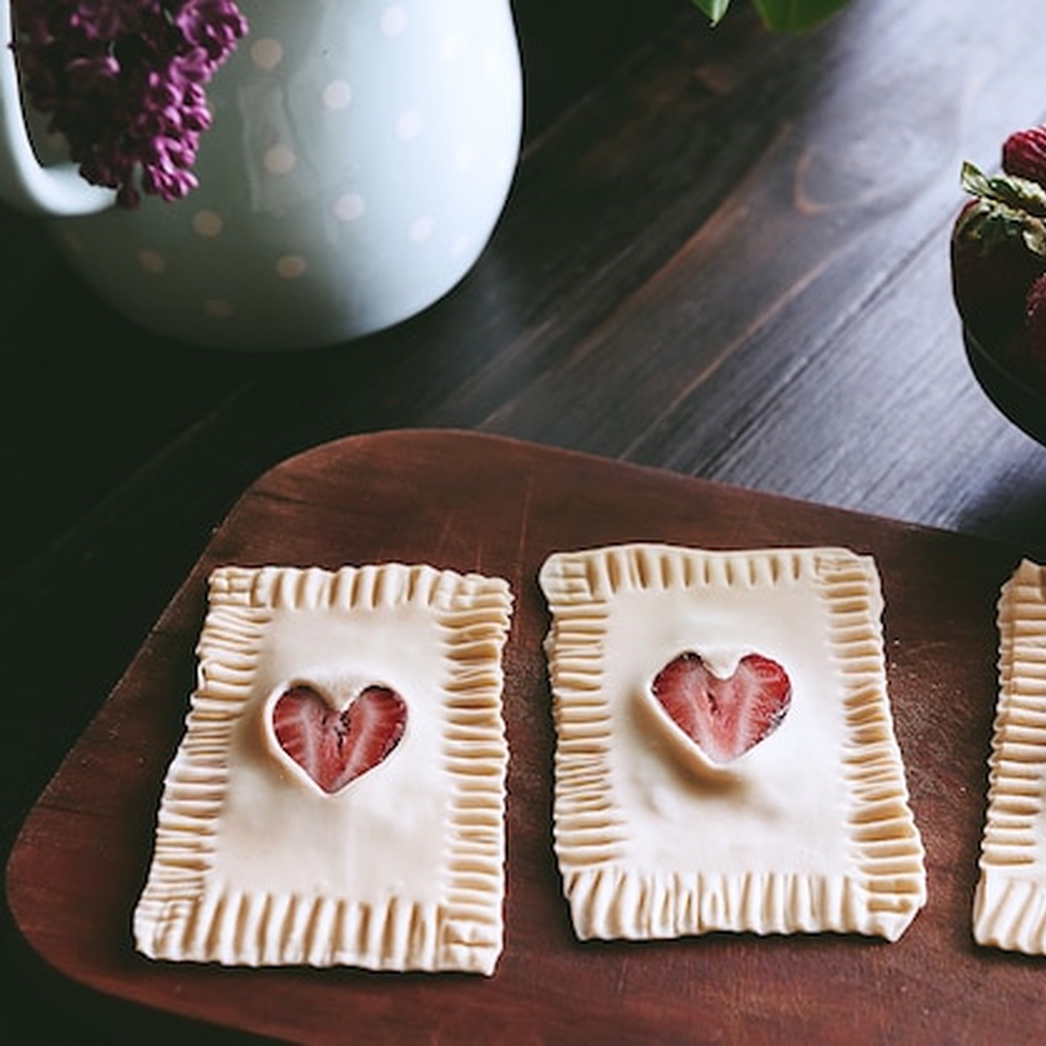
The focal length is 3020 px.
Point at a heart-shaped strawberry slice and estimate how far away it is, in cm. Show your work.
Pixel: (724, 701)
Endpoints: (654, 696), (787, 709)
Size in pixels = √((787 − 654)² + (709 − 696)²) = 134 px
Real size ≈ 3.5 cm
Distance = focal length × real size ÷ size in pixels = 3020 × 3.5 ÷ 134 = 78.9 cm
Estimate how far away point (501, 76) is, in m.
0.89
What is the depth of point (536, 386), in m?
0.93
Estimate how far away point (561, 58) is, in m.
1.05
